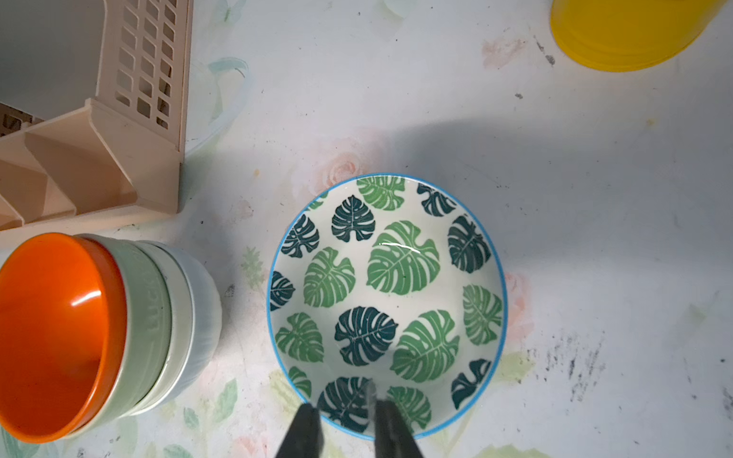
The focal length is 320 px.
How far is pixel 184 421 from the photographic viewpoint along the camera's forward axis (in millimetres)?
271

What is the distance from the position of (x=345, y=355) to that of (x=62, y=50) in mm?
342

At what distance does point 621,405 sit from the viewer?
0.21 meters

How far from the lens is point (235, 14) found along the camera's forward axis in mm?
350

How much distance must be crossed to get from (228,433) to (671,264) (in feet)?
1.10

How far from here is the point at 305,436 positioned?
0.08 meters

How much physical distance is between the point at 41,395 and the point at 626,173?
401 mm

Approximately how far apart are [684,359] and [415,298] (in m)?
0.16

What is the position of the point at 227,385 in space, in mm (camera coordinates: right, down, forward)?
(-121, 127, 267)

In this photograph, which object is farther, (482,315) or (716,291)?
(716,291)

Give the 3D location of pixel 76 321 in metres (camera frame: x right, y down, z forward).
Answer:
(-0.208, 0.062, 0.211)

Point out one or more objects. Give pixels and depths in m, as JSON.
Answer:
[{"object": "pale green bowl", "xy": [146, 301], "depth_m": 0.186}, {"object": "yellow pencil cup", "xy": [649, 1], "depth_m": 0.190}, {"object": "green-leaf bowl", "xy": [387, 301], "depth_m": 0.214}]

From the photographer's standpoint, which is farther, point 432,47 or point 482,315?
point 432,47

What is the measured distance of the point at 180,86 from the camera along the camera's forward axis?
1.095 ft

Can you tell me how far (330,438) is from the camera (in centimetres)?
23.9

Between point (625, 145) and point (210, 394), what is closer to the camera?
point (625, 145)

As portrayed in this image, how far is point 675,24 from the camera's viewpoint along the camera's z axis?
0.664 ft

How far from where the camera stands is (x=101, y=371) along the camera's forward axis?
6.20 inches
